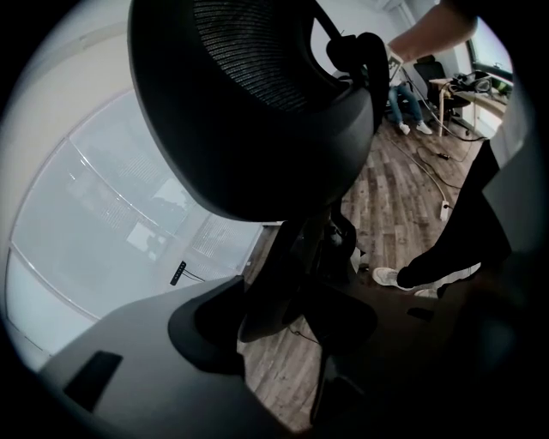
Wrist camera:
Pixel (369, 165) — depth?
1354 millimeters
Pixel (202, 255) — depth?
1198 millimeters
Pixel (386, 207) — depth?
965 millimeters
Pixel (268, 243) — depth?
1599 millimeters
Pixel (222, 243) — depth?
1380 millimeters
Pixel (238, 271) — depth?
1507 millimeters
